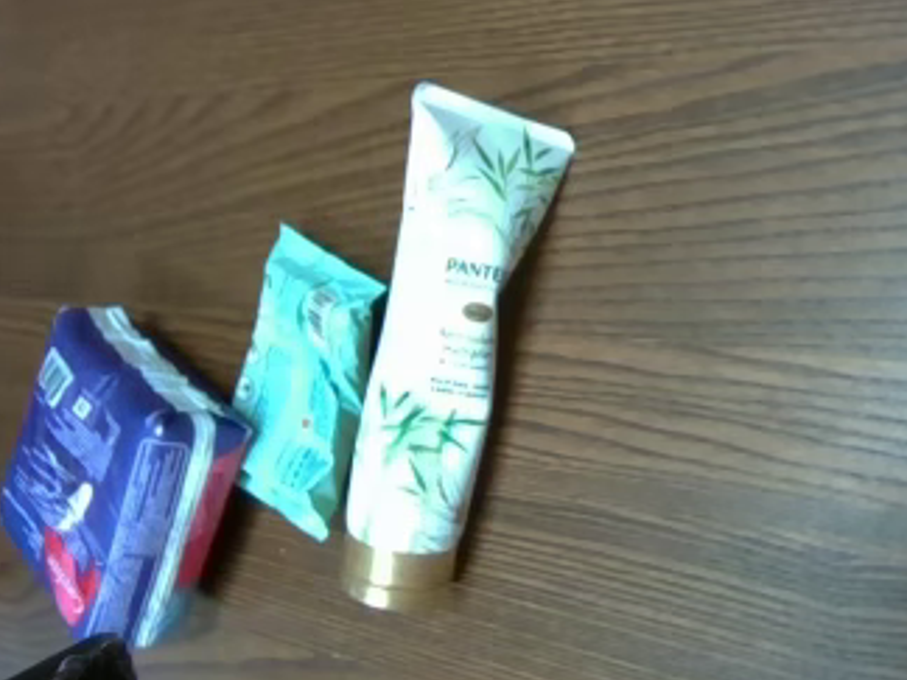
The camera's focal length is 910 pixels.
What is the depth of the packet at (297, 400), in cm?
43.4
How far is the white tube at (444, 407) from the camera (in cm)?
37.6
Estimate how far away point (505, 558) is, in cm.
39.9
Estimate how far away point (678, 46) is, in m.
0.383
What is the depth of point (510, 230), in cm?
37.7
